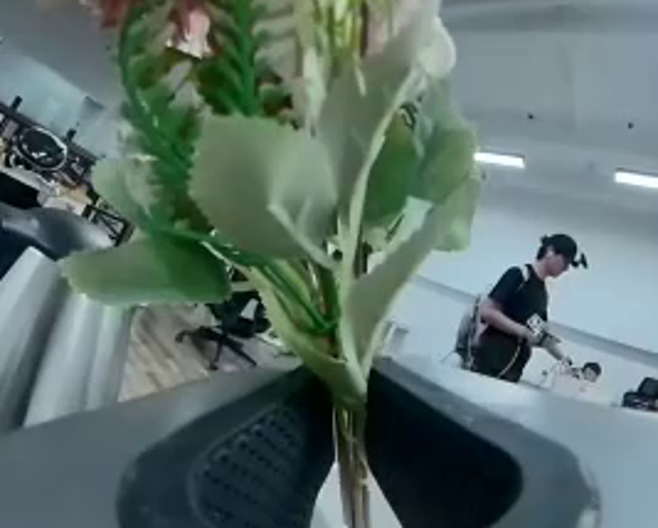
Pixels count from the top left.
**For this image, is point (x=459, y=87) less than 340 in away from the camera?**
yes

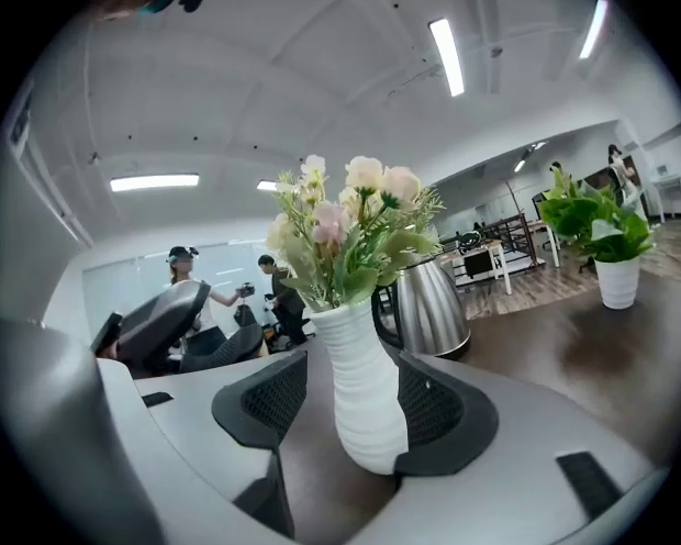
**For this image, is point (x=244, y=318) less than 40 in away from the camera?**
no

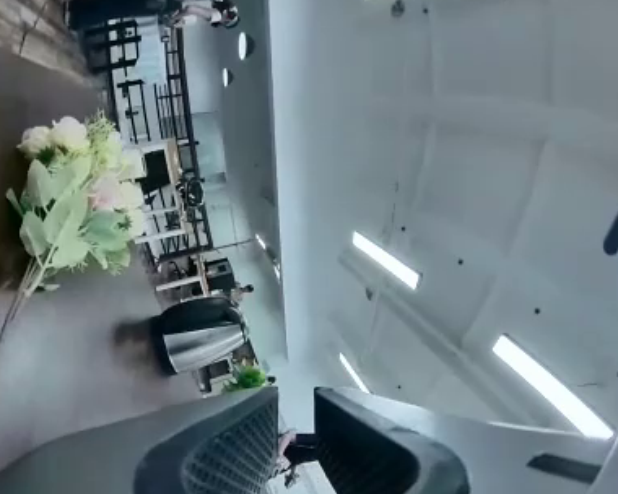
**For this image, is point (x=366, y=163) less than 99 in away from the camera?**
no

